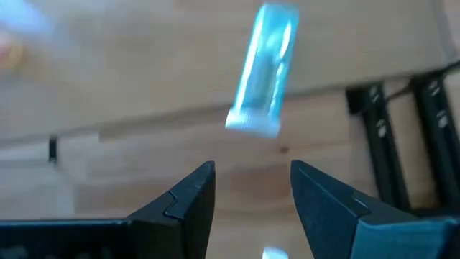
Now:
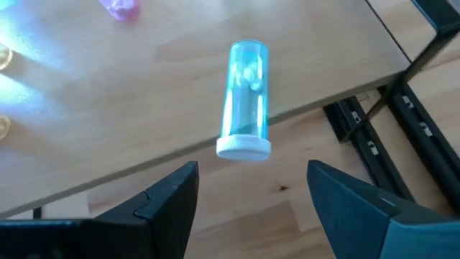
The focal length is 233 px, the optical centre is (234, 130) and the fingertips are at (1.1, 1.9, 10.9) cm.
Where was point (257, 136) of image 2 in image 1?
[268, 115]
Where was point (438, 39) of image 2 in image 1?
out of view
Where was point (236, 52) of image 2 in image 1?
[263, 15]
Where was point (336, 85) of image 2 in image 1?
[362, 71]
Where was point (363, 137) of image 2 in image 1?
[374, 117]
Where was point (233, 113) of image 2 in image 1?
[248, 84]
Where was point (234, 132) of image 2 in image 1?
[247, 104]
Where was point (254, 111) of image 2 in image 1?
[270, 86]
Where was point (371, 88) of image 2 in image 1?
[400, 77]
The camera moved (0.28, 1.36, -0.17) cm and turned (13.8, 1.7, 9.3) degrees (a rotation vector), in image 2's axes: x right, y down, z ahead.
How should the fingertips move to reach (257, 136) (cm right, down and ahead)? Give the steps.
Match in image 1: (268, 115)
Lens distortion: small
Without the rotation = (268, 115) rotated by (-13.8, -1.7, -9.3) degrees = (263, 166)
Disparity in y = 166 − 136 = 30 px
Pixels from centre = 166 − 130 = 36 px
Depth = (focal length × move down − pixels from centre × move ahead) ÷ disparity = (233 × 1.36 − 36 × (-0.17)) ÷ 30 = (316.88 − (-6.12)) ÷ 30 = 323 ÷ 30 = 10.8 cm
Right of the camera = (x − centre x) × depth ÷ focal length = (257 − 234) × 10.8 ÷ 233 = 1.1 cm
Down from the camera = (y − centre y) × depth ÷ focal length = (136 − 130) × 10.8 ÷ 233 = 0.3 cm
From the fingertips = (right, down, depth) − fingertips = (1.1, 0.3, 10.8) − (1.1, 1.9, 10.9) = (0.0, -1.6, -0.1) cm
Between the fingers? maybe
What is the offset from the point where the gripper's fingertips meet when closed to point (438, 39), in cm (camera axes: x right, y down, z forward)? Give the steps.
Match in image 1: out of view, so can't triangulate
Estimated depth ≈ 10.1 cm
Right of the camera = (x − centre x) × depth ÷ focal length = (438 − 234) × 10.1 ÷ 233 = 8.8 cm
Down from the camera = (y − centre y) × depth ÷ focal length = (39 − 130) × 10.1 ÷ 233 = -3.9 cm
From the fingertips = (right, down, depth) − fingertips = (8.8, -3.9, 10.1) − (1.1, 1.9, 10.9) = (7.7, -5.8, -0.8) cm
Between the fingers? no
